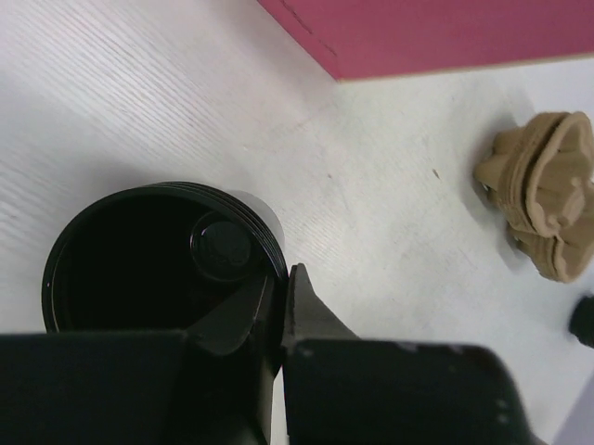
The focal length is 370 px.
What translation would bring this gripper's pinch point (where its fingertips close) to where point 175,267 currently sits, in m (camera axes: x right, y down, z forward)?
(-0.061, 0.006, 0.053)

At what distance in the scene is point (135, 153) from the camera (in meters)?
0.215

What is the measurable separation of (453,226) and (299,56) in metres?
0.241

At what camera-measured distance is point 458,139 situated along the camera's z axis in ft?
1.152

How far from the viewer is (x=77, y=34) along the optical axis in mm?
186

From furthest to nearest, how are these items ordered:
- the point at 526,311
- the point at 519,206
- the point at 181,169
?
the point at 526,311 > the point at 519,206 > the point at 181,169

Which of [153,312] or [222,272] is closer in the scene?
[153,312]

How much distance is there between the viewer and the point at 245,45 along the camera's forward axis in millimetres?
230

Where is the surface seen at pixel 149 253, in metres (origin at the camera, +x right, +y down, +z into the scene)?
(-0.075, 0.014, 0.189)

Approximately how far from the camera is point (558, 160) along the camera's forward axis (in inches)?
14.46

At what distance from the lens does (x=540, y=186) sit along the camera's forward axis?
14.86 inches

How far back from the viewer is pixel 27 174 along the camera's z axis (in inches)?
7.52

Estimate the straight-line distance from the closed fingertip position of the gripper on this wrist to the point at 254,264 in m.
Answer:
0.064

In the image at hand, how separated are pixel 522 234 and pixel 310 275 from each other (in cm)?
26.5

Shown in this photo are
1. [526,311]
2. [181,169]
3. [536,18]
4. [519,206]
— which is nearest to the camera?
[536,18]

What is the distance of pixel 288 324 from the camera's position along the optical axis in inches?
3.29

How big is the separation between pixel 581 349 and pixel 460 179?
1.795 feet

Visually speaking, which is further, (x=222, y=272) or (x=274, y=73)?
(x=274, y=73)

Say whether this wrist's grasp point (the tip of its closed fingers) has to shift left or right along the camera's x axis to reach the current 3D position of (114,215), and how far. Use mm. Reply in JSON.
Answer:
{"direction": "left", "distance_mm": 76}

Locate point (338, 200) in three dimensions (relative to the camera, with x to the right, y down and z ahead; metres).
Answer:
(0.035, -0.021, 0.298)

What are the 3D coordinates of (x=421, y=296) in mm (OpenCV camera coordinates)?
(134, 74, 386)

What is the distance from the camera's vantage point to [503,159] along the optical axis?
1.117 ft

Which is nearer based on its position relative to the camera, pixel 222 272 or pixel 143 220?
pixel 143 220

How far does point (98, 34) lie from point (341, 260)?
23.1 cm

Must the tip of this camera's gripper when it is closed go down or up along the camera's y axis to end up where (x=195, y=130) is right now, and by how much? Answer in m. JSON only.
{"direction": "up", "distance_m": 0.078}

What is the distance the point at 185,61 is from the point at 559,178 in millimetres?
375

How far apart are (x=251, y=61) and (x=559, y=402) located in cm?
82.1
